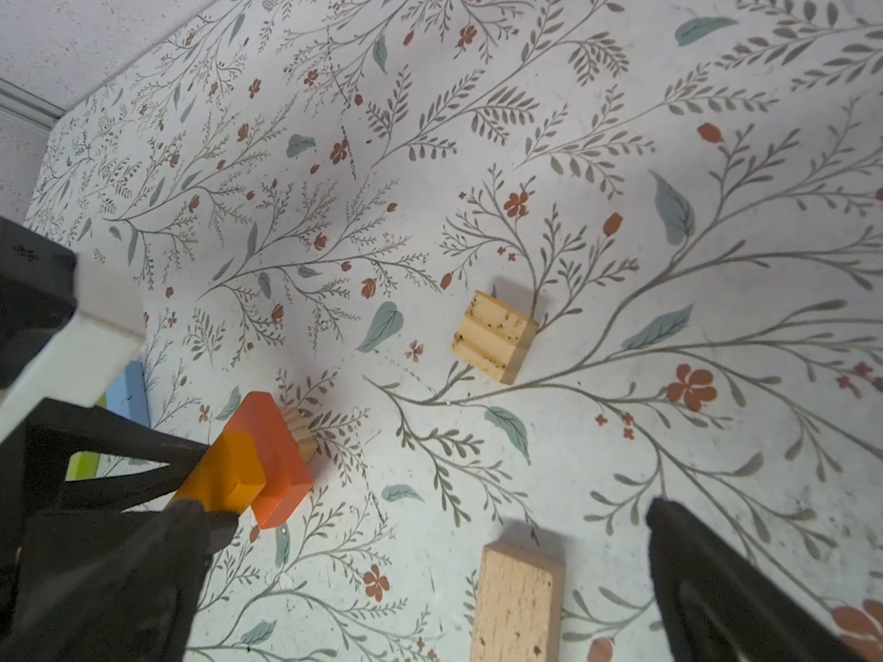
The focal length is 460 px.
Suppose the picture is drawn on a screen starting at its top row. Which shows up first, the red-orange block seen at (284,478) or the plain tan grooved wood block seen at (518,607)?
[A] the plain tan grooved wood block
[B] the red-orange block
[B] the red-orange block
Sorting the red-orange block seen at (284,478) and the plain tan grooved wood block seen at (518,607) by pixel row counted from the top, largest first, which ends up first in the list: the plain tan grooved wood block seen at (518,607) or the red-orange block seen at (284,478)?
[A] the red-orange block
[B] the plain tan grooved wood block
[B] the plain tan grooved wood block
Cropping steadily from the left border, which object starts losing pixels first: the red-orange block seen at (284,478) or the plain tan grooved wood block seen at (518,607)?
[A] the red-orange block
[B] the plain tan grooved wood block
[A] the red-orange block
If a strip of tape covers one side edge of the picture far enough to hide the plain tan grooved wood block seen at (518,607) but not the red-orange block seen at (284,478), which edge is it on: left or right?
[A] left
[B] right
[B] right
